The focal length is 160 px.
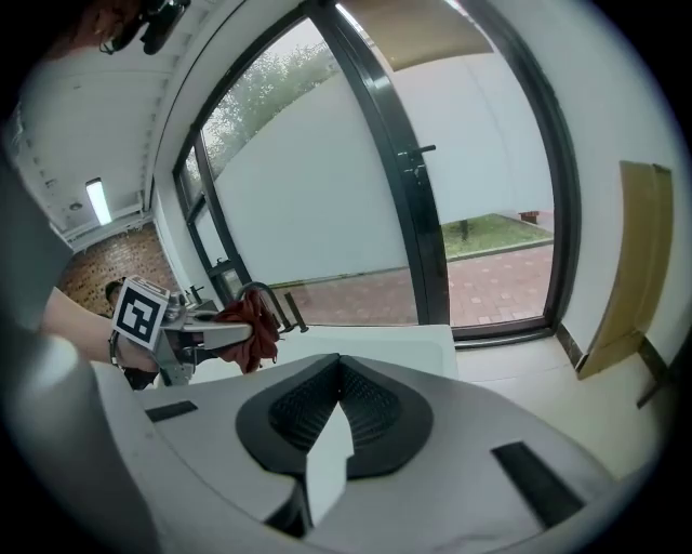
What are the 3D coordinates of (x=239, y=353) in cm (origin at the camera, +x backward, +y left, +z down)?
(-20.8, 15.8, 11.8)

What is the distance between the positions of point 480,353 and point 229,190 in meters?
2.372

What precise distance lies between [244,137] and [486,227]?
1786 mm

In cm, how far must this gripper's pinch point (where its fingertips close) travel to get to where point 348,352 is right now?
54.9

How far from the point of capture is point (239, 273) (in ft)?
5.129

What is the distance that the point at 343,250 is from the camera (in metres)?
1.024

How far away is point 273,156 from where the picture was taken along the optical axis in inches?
36.75

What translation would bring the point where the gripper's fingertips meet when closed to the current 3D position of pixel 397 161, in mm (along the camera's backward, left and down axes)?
(-542, -257, -582)

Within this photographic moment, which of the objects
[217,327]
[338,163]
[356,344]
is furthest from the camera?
[338,163]

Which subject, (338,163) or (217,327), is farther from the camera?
(338,163)

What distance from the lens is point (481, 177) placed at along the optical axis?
1.796 feet

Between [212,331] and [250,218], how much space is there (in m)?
1.384

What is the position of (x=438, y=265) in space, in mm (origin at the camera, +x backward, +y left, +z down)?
(-790, -501, -51)

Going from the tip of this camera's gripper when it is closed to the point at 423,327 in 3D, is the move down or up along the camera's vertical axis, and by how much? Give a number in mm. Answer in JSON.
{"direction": "down", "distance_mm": 122}

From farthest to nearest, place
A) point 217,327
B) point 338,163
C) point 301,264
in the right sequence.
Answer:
point 301,264 → point 338,163 → point 217,327

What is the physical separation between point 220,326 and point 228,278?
2.345m

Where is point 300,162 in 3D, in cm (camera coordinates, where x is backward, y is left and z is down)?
(-88.4, 27.4, -70.5)

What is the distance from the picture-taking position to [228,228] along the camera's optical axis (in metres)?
1.472

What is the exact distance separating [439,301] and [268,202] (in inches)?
53.23

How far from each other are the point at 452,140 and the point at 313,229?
928 mm

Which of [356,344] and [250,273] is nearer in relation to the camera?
[356,344]

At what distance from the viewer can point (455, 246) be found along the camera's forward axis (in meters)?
0.781

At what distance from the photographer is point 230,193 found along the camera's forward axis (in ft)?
4.105

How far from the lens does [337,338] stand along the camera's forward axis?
1.992 ft

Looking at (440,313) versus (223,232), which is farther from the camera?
(223,232)

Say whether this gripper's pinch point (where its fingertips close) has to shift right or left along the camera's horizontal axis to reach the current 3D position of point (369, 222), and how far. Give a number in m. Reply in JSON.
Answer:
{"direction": "right", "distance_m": 0.150}

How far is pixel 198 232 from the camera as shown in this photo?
72.19 inches
